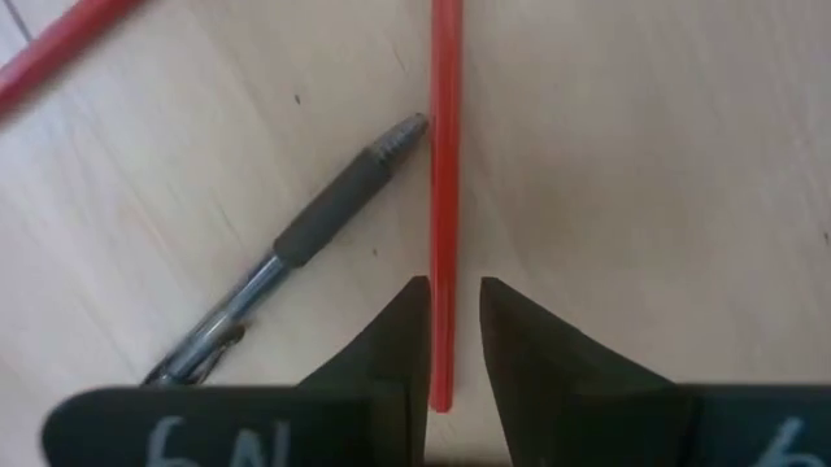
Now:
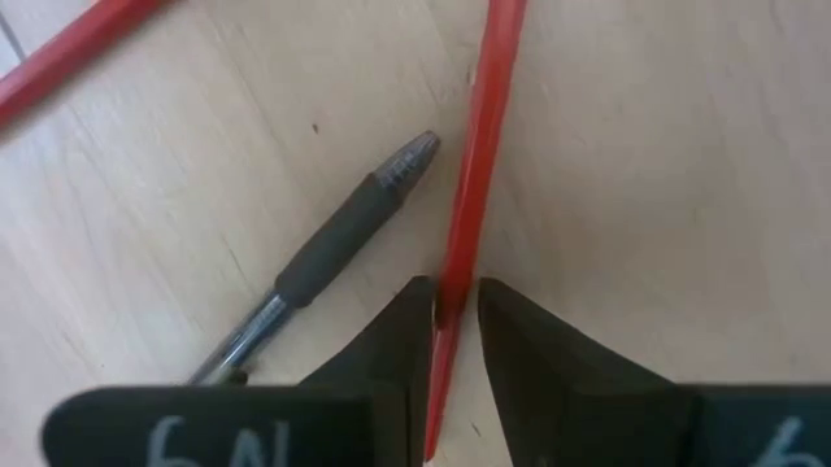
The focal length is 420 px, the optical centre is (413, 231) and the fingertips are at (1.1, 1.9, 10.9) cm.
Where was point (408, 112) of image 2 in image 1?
[380, 81]
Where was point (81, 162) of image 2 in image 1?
[87, 136]
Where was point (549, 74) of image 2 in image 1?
[502, 50]
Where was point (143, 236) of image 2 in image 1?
[145, 204]
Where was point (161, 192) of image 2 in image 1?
[159, 162]
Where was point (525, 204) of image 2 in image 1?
[489, 168]
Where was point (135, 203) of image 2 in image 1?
[135, 171]
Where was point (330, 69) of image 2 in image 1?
[309, 46]
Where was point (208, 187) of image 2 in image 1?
[203, 156]
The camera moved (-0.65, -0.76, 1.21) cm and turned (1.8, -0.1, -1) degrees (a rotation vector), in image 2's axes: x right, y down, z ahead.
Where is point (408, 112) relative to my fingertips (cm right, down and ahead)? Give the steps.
In image 1: (380, 81)
Lens distortion: small
With the camera's turn undone = (380, 81) rotated by (-1.8, 0.1, 1) degrees = (384, 95)
Shift in x = 384 − 408 = -24 px
Pixels from centre = 384 − 413 = -29 px
Depth = (focal length × move right − pixels from centre × move ahead) ÷ shift = (420 × (-0.65) − (-29) × 1.21) ÷ (-24) = (-273 − (-35.09)) ÷ (-24) = -237.91 ÷ (-24) = 9.9 cm
Right of the camera = (x − centre x) × depth ÷ focal length = (408 − 413) × 9.9 ÷ 420 = -0.1 cm
Down from the camera = (y − centre y) × depth ÷ focal length = (112 − 231) × 9.9 ÷ 420 = -2.8 cm
From the fingertips = (right, down, depth) − fingertips = (-0.1, -2.8, 9.9) − (1.1, 1.9, 10.9) = (-1.2, -4.7, -1.0) cm
Would closing now pinch that exact spot? no
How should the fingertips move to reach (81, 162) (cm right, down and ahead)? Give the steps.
In image 1: (87, 136)
Lens distortion: small
With the camera's turn undone = (87, 136) rotated by (-1.8, 0.1, 1) degrees = (92, 144)
Shift in y = 144 − 162 = -18 px
Pixels from centre = 144 − 231 = -87 px
Depth = (focal length × move down − pixels from centre × move ahead) ÷ shift = (420 × (-0.76) − (-87) × 1.21) ÷ (-18) = (-319.2 − (-105.27)) ÷ (-18) = -213.93 ÷ (-18) = 11.9 cm
Right of the camera = (x − centre x) × depth ÷ focal length = (81 − 413) × 11.9 ÷ 420 = -9.4 cm
Down from the camera = (y − centre y) × depth ÷ focal length = (162 − 231) × 11.9 ÷ 420 = -2.0 cm
From the fingertips = (right, down, depth) − fingertips = (-9.4, -2.0, 11.9) − (1.1, 1.9, 10.9) = (-10.5, -3.9, 1.0) cm
Would closing now pinch that exact spot? no
